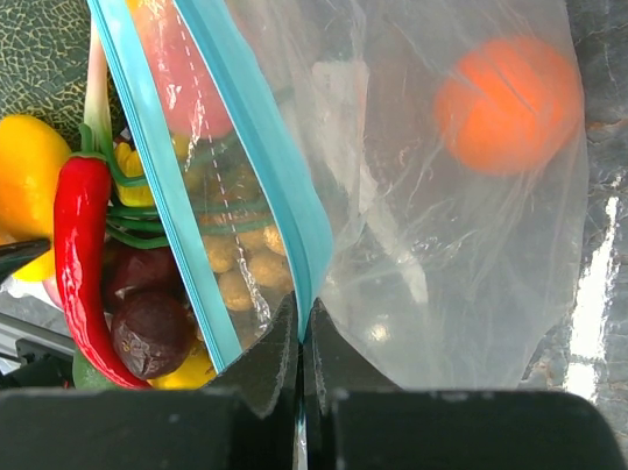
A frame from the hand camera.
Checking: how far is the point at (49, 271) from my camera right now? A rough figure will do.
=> Depth: 31cm.
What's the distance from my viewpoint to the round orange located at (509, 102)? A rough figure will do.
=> The camera is 29cm from the round orange located at (509, 102).
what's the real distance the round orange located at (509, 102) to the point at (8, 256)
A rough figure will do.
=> 32cm
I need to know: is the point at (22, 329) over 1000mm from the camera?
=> no
